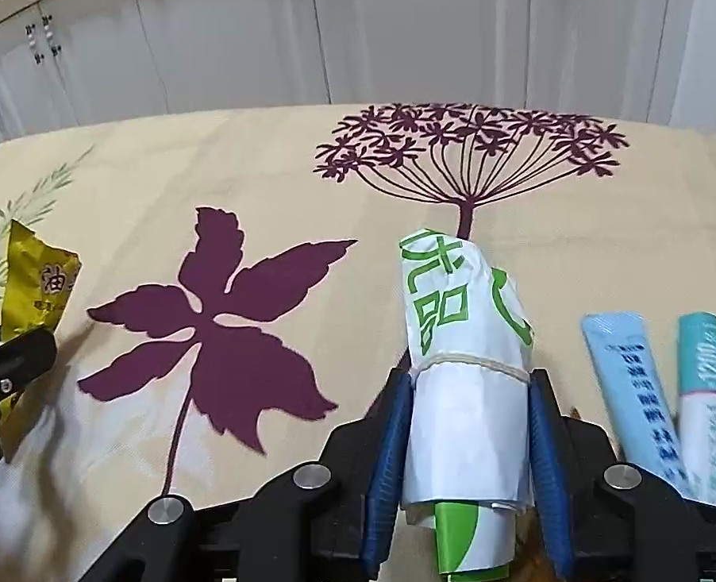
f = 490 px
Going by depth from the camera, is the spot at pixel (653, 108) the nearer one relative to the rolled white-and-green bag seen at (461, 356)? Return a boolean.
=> false
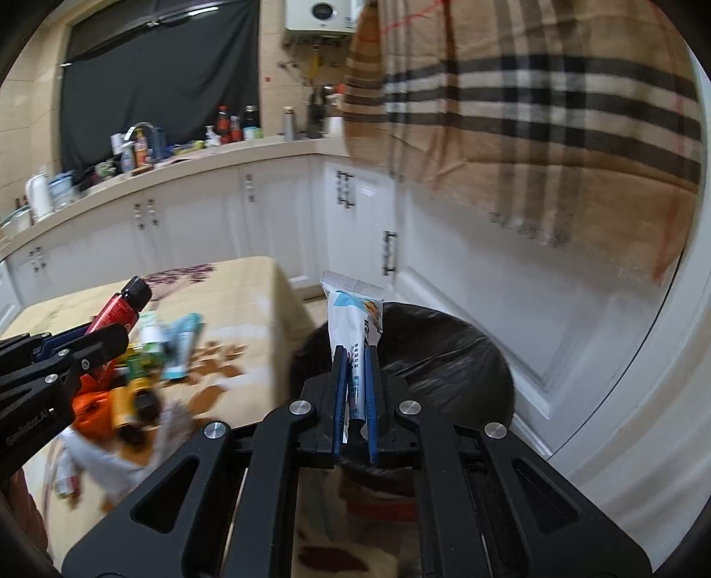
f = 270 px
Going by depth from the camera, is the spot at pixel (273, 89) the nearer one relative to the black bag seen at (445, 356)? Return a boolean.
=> false
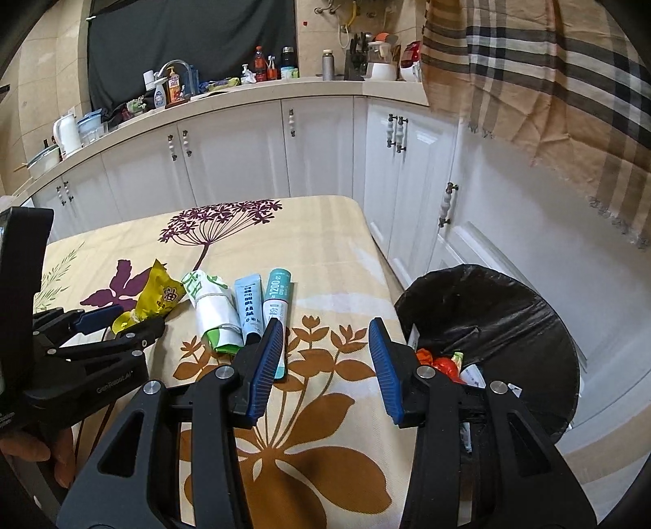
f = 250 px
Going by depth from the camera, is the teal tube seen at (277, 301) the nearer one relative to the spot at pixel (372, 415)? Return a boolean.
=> false
